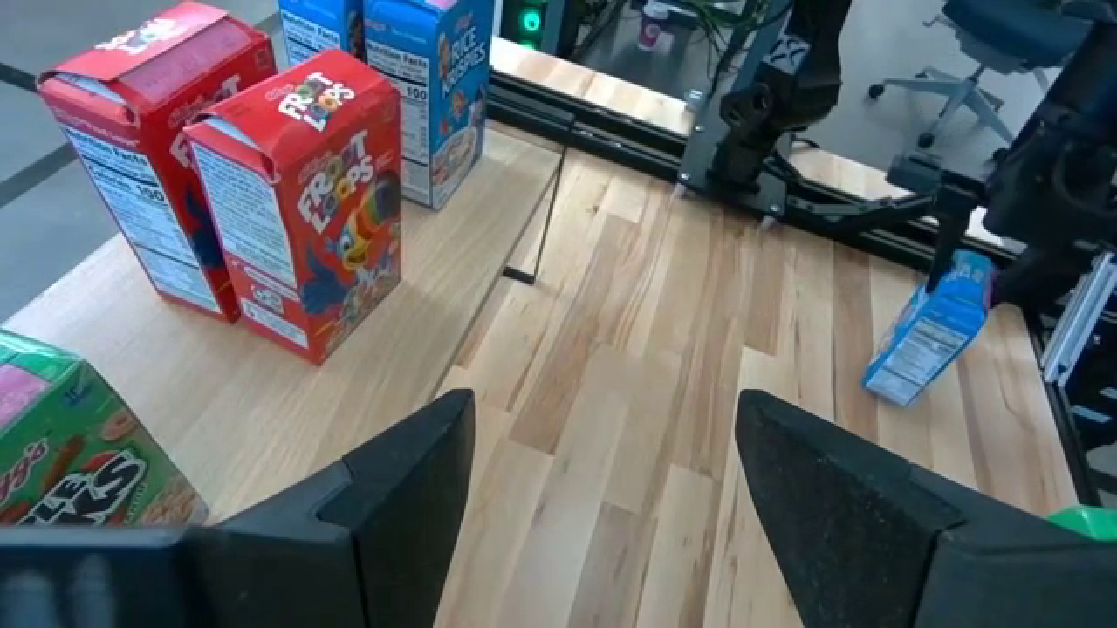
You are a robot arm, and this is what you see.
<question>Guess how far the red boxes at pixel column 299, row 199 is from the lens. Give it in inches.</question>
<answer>Its depth is about 8.1in.</answer>
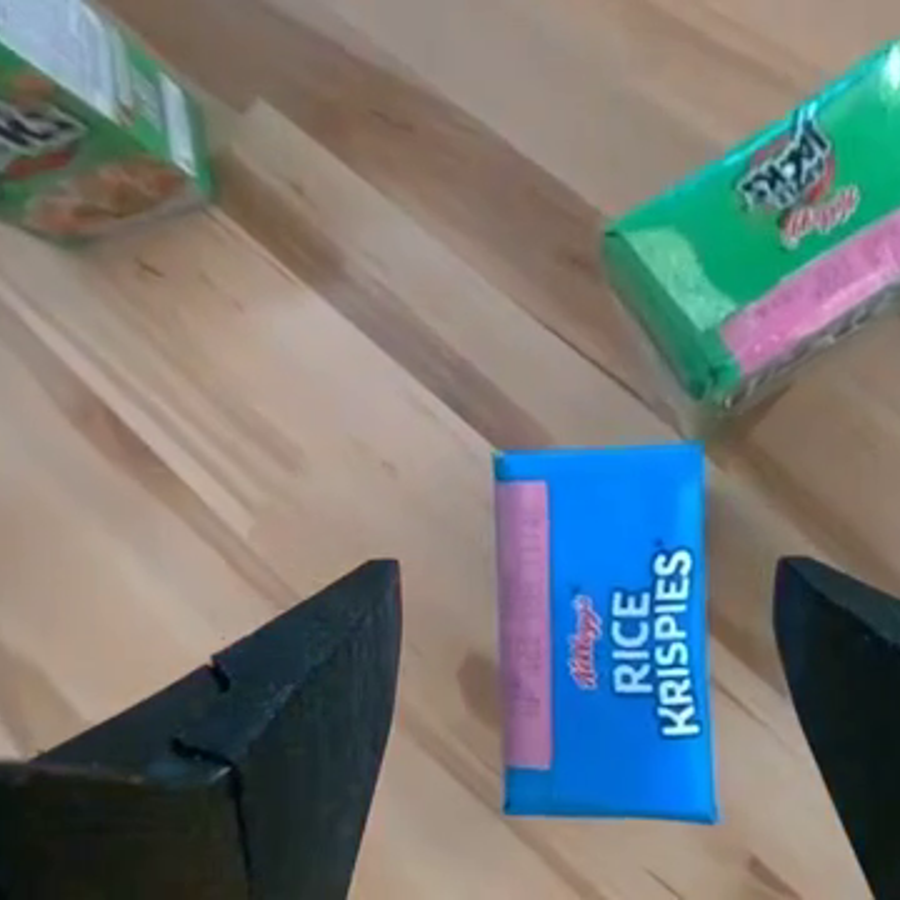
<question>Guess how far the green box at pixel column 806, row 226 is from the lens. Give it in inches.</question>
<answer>Its depth is about 6.0in.</answer>
